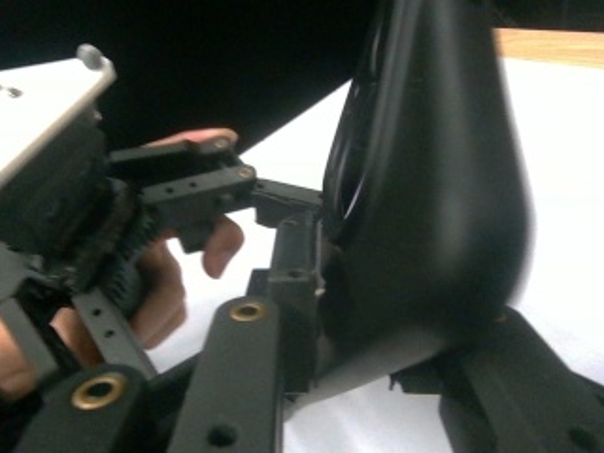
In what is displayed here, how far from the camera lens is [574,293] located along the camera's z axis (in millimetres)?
238

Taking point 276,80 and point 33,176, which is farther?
point 276,80

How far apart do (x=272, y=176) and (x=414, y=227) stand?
0.412 meters

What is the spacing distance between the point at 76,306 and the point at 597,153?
13.75 inches

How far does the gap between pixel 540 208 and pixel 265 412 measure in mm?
296

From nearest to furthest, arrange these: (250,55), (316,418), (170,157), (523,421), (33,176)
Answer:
1. (523,421)
2. (33,176)
3. (170,157)
4. (316,418)
5. (250,55)

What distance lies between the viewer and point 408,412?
229mm

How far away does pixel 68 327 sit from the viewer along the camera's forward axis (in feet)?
0.515

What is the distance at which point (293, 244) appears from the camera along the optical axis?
91mm

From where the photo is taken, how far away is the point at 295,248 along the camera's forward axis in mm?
89

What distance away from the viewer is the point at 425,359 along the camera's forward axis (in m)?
0.071

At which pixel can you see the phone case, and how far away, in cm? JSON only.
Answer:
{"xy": [431, 178], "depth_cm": 5.8}

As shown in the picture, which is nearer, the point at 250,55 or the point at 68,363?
the point at 68,363

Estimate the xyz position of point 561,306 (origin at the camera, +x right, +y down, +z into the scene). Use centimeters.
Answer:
(15.0, 4.6, 23.5)

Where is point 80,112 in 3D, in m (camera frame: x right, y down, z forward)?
(-0.080, -0.041, 0.147)

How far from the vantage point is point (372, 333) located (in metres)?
0.072

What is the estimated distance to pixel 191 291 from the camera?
0.378 meters

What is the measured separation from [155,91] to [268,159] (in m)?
0.466
